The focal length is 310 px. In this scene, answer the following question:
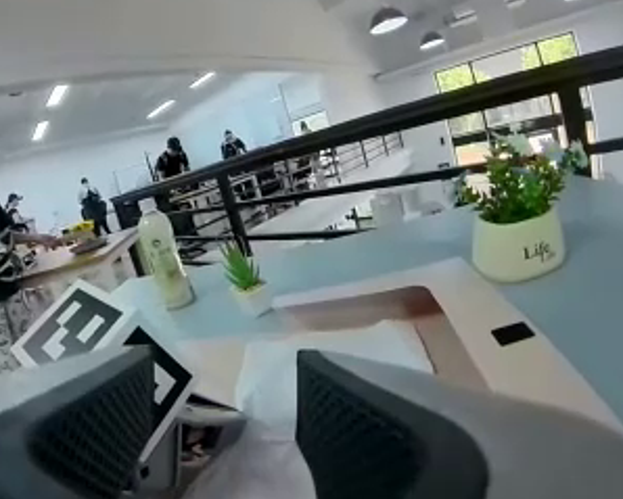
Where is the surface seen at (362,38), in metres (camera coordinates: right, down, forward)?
(1.238, -4.138, 5.666)

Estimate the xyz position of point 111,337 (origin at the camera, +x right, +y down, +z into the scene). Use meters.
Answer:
(-0.100, 0.050, 0.143)

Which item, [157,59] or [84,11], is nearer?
[84,11]

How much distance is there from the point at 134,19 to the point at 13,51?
1284mm

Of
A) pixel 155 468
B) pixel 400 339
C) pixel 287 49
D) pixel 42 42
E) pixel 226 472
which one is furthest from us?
pixel 287 49

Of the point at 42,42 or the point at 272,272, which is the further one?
the point at 42,42

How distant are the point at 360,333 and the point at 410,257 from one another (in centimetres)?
21.2

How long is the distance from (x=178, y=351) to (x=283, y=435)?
126mm

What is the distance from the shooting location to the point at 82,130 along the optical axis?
14.287 feet

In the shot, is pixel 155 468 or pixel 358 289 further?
pixel 358 289

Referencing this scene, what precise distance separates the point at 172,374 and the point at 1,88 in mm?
2964

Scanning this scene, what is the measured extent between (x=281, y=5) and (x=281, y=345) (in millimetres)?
5230

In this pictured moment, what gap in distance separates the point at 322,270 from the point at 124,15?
131.63 inches

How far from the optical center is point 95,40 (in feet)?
6.647

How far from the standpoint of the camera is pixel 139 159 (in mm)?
4909

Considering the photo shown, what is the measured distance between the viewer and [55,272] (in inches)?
48.43

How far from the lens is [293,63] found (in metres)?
4.238

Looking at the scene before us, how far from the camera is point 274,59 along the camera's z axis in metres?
3.909

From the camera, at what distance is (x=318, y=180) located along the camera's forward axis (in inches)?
212.39

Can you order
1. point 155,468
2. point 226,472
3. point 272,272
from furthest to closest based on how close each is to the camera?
1. point 272,272
2. point 226,472
3. point 155,468

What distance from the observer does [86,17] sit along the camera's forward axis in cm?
192.4

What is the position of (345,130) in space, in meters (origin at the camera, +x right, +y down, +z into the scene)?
(0.136, -0.420, 1.108)

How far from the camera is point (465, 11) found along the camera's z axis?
15.667 ft
